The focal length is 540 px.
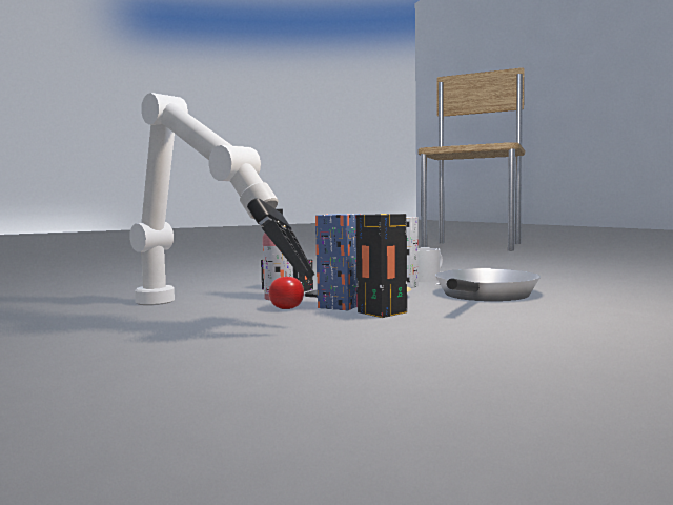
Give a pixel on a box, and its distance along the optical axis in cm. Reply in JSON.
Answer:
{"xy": [382, 264], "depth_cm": 102.9}

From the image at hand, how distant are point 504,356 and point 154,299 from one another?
0.79m

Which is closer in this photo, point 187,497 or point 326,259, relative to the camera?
point 187,497

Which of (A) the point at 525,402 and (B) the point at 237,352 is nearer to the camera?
(A) the point at 525,402

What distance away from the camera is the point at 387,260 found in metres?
1.04

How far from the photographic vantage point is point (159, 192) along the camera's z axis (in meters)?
1.20

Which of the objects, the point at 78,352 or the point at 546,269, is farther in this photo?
the point at 546,269

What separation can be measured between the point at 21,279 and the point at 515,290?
1503 millimetres

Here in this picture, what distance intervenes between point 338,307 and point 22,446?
2.254 feet

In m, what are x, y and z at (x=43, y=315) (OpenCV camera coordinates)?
(-0.618, 0.132, 1.137)

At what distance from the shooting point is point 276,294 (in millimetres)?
1113

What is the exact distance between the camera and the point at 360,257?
1.07 meters

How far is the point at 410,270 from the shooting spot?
1.38m

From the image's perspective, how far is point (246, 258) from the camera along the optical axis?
7.365 ft

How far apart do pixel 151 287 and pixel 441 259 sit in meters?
0.81

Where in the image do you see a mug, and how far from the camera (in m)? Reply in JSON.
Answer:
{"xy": [429, 264], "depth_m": 1.486}

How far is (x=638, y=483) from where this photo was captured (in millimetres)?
421

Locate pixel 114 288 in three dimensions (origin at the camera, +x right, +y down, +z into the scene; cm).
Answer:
(-61.2, 10.0, 148.3)

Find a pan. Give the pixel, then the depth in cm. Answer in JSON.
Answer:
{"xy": [487, 288], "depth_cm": 116.8}

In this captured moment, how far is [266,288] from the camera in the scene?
1.26 m
